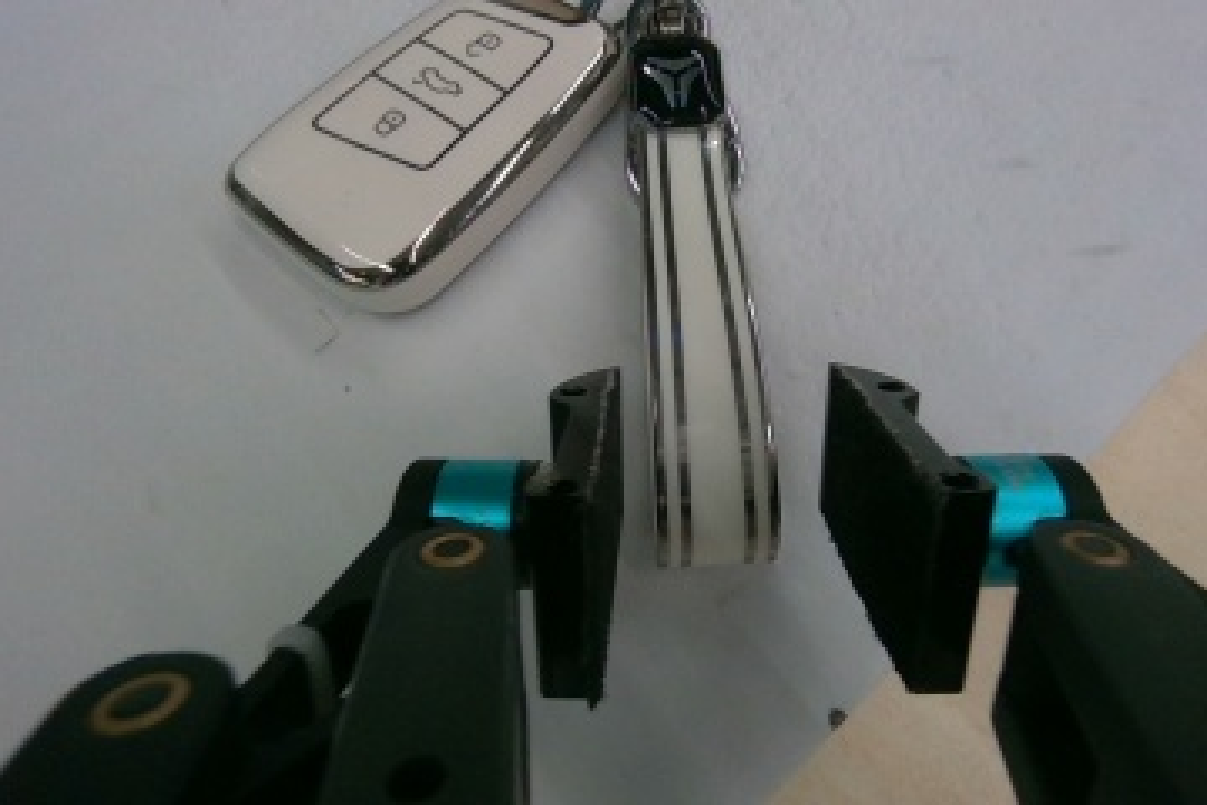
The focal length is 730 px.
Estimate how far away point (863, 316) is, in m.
0.130
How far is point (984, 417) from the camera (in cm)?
12.6
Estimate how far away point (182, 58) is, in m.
0.142
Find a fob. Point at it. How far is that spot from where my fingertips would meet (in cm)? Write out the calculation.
Where the fingertips would meet: pixel (707, 457), depth ≈ 11.2 cm
Fob: pixel (407, 159), depth ≈ 11.8 cm
Ahead = object depth − fingertip depth = 11.8 − 11.2 = 0.6 cm
Right of the fingertips ≈ -4.8 cm
Down from the fingertips ≈ -4.8 cm
Total distance = √(ahead² + right² + down²) = √(0.6² + (-4.8)² + (-4.8)²) = 6.8 cm
